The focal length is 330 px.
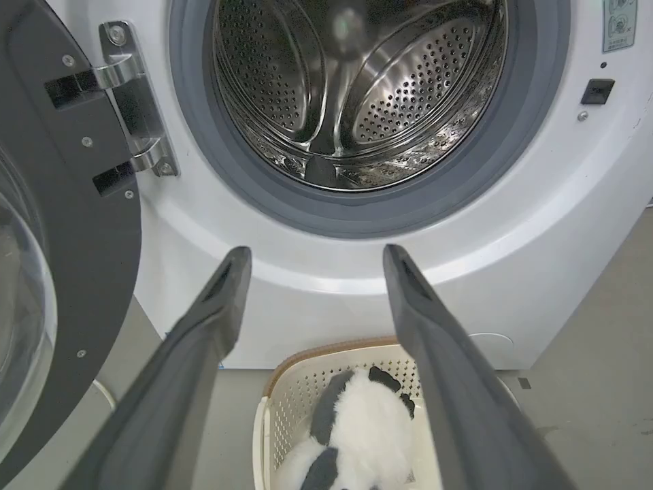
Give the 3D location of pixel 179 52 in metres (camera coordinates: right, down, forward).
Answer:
(-0.128, -0.169, 0.297)

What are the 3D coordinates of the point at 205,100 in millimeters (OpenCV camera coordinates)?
(-114, -137, 322)

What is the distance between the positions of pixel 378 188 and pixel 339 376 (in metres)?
0.268

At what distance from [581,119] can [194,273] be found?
45.9cm

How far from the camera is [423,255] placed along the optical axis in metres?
0.418

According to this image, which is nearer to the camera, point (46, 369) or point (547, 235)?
point (46, 369)

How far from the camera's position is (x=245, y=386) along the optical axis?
1.908 ft

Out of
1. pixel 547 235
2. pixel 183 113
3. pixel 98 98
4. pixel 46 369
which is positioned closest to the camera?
pixel 46 369

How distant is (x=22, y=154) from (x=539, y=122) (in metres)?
0.432

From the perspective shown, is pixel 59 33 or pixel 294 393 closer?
pixel 59 33

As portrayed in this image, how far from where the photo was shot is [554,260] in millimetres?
397

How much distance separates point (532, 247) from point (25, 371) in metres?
0.479

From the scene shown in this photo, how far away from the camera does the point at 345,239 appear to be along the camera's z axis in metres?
0.412

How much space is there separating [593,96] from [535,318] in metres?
0.302

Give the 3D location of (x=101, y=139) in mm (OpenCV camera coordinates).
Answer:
(-187, -87, 278)

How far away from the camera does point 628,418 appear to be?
527 mm

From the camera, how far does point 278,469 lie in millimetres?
385

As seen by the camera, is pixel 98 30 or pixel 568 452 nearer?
pixel 98 30

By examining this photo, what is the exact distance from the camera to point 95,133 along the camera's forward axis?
0.897 ft

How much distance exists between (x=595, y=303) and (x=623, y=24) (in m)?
0.629

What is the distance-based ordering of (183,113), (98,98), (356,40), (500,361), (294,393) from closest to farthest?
1. (98,98)
2. (183,113)
3. (294,393)
4. (500,361)
5. (356,40)

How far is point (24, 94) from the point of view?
8.90 inches

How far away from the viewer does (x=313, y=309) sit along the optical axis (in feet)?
1.526
